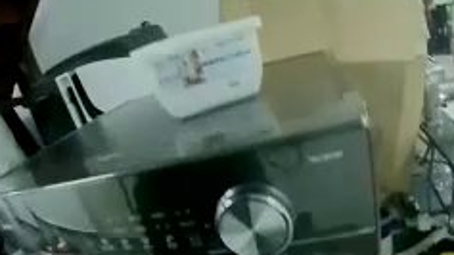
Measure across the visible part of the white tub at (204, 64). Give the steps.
Real size ≈ 13.8 cm
Opposite edges: (153, 86), (259, 52)
Size in the image = √((259 − 153)² + (86 − 52)²) = 111 px
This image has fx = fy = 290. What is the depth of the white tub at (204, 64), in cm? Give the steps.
Depth = focal length × real size ÷ size in the image = 290 × 13.8 ÷ 111 = 36.1 cm
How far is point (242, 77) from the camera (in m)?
0.35
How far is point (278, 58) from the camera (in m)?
0.70
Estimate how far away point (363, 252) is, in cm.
24.1
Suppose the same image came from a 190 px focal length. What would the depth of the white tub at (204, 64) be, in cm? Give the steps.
Depth = focal length × real size ÷ size in the image = 190 × 13.8 ÷ 111 = 23.6 cm
